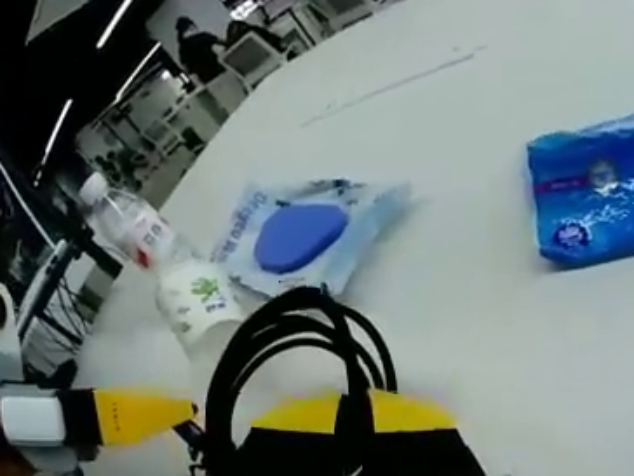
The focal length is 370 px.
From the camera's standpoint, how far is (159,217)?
37.8 centimetres

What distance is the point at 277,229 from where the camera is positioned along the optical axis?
1.174 ft

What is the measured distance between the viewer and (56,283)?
23.89 inches

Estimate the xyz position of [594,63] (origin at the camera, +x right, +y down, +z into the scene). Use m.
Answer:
(0.250, -0.161, 0.236)

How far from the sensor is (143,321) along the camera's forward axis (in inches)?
18.20

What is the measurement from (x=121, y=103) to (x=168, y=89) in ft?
2.676

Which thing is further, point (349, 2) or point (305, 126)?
point (349, 2)

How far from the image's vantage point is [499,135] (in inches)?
10.29

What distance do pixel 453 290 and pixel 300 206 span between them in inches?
7.72

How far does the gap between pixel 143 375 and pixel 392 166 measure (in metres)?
0.354

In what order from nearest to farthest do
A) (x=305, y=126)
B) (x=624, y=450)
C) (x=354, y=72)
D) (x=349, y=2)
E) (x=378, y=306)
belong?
(x=624, y=450) → (x=378, y=306) → (x=305, y=126) → (x=354, y=72) → (x=349, y=2)

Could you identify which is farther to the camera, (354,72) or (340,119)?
(354,72)

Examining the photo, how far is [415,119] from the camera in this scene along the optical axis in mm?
360

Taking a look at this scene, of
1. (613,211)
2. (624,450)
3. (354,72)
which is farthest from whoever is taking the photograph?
(354,72)

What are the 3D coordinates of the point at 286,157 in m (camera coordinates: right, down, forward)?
(-0.044, -0.112, 0.507)

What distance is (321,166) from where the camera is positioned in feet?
1.373

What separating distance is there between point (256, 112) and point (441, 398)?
824mm

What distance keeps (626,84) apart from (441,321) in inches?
9.68

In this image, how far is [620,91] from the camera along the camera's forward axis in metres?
0.197

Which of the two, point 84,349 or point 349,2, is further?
point 349,2

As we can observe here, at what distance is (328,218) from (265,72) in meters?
2.950

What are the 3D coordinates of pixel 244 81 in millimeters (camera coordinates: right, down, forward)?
(-658, -1373, 2992)

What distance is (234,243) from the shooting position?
400mm
